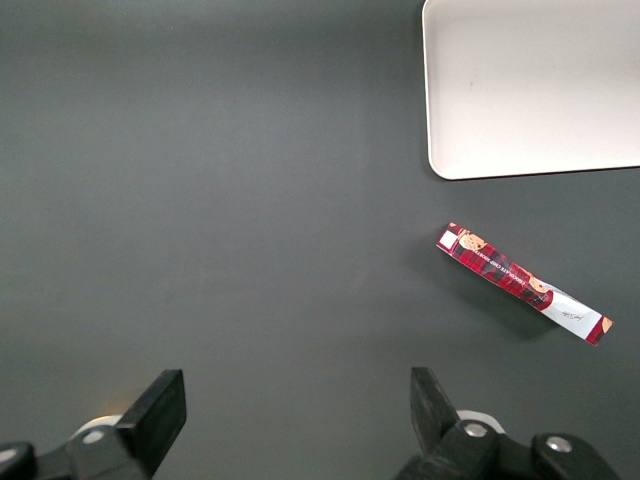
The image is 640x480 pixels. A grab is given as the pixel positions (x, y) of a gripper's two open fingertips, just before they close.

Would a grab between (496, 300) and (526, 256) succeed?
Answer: Yes

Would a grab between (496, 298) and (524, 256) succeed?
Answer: Yes

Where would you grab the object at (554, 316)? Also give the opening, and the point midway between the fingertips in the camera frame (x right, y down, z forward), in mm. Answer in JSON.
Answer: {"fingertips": [[510, 301], [533, 269]], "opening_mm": 54, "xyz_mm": [272, 55, 526]}

